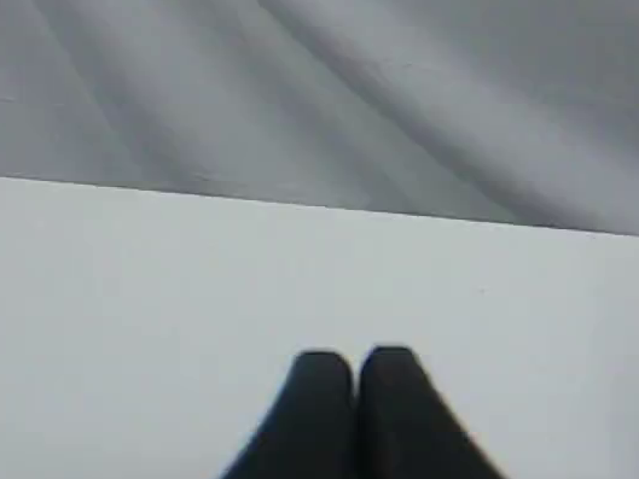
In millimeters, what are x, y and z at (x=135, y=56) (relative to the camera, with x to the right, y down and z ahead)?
(-201, -201, 1187)

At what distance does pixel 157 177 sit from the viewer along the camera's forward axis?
124.8 cm

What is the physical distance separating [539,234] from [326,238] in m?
0.13

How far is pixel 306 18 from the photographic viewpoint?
3.748 feet

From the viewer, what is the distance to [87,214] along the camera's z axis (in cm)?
67.2

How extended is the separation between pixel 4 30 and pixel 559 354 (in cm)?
84.8

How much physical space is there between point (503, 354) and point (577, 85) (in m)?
0.65

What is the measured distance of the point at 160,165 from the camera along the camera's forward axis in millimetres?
1243

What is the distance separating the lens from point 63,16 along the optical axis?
117.9cm

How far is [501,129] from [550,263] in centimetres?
55.9

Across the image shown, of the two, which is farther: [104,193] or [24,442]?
[104,193]

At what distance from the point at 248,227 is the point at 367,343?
14.3 centimetres

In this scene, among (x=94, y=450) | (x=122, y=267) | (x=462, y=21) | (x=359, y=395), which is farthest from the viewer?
(x=462, y=21)

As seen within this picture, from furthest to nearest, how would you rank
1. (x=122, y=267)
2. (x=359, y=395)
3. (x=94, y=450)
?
(x=122, y=267)
(x=94, y=450)
(x=359, y=395)

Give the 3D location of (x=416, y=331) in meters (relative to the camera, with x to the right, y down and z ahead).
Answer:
(0.050, 0.047, 0.562)

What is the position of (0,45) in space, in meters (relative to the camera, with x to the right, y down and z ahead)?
(-0.352, -0.215, 1.202)

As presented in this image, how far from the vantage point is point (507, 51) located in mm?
1125

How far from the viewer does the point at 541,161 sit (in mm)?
1186

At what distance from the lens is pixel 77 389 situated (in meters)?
0.51

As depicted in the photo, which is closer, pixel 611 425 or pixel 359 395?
pixel 359 395

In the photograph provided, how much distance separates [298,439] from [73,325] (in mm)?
480

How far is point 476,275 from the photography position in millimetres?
619

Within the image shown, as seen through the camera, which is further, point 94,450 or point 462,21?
point 462,21
